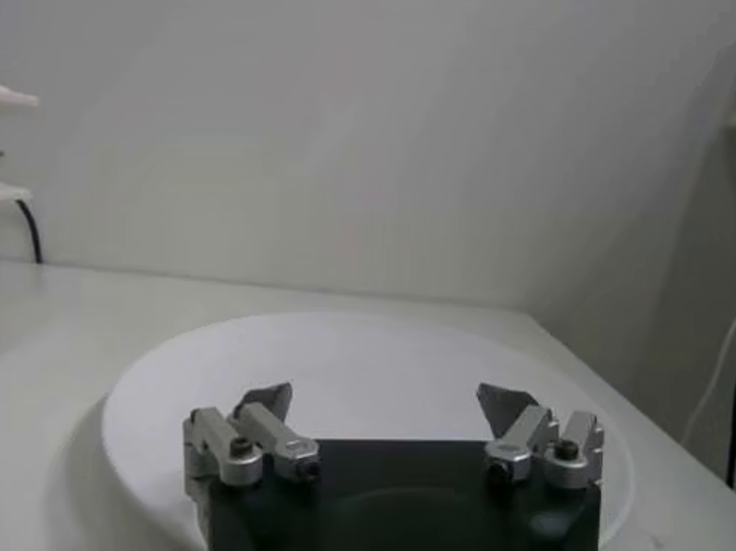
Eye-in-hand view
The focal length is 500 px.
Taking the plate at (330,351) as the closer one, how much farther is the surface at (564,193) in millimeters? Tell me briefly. It's 264 mm deeper.
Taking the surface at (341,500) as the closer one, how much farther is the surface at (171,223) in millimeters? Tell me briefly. It's 506 mm deeper.
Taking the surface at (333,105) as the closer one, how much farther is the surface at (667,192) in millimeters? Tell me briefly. It's 95 mm deeper.
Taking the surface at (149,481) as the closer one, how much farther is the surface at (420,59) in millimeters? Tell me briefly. It's 397 mm deeper.
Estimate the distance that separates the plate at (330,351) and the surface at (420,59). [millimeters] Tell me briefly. About 396 mm apart.
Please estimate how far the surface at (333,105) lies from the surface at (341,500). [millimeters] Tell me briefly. Just about 560 mm.
